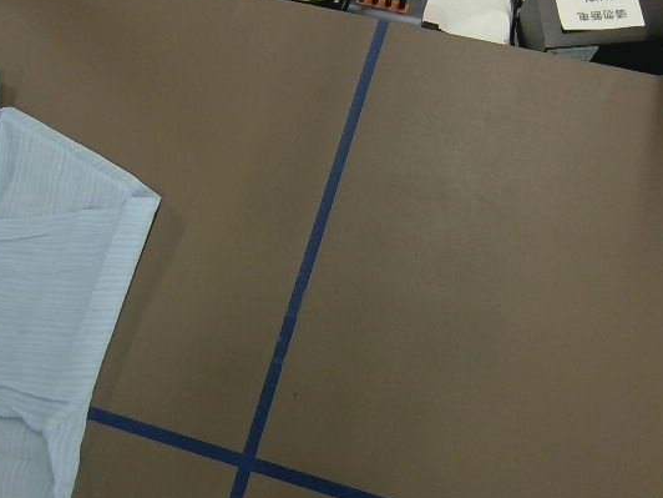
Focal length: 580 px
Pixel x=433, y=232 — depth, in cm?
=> About 47.8 centimetres
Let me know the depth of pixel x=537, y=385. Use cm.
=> About 44.3 centimetres
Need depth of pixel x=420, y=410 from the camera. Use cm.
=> About 44.0 centimetres
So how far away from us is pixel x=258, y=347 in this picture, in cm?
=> About 45.7 centimetres
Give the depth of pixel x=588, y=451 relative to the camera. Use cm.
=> About 42.9 centimetres
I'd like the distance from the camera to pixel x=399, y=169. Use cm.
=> About 49.3 centimetres
